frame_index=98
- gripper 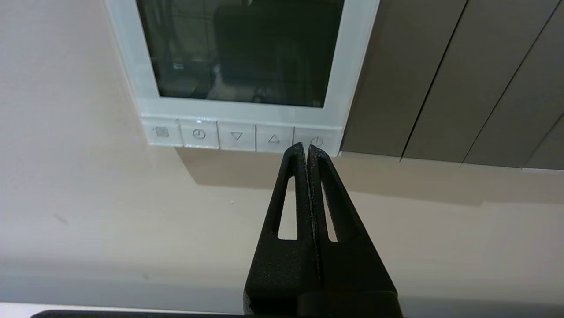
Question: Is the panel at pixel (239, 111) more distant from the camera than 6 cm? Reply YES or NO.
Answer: YES.

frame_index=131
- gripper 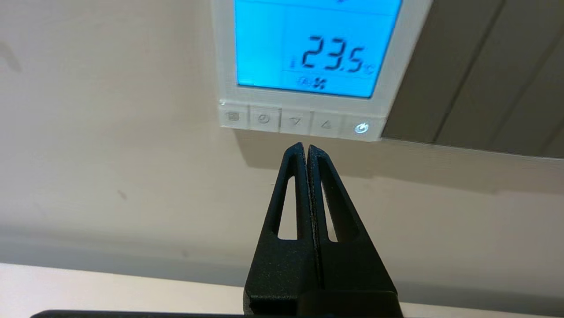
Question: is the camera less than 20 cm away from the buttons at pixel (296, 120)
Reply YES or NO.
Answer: YES.

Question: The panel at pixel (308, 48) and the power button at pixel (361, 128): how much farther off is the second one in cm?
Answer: 2.3

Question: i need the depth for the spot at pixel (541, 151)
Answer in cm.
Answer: 14.9

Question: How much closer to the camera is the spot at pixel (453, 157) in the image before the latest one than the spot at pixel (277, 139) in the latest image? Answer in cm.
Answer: 4.8

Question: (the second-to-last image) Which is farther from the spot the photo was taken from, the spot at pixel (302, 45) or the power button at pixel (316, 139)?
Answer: power button at pixel (316, 139)

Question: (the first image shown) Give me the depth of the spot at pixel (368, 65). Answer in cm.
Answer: 10.3

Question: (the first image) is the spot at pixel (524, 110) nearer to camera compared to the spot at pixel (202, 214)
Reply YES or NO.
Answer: YES.

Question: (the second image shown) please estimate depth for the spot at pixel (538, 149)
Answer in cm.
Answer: 14.8

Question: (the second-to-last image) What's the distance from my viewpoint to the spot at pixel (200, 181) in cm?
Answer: 16.5

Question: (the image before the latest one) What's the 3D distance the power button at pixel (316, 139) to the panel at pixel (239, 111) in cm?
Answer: 3.4

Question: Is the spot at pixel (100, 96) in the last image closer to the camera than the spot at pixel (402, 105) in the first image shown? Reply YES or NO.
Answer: NO.

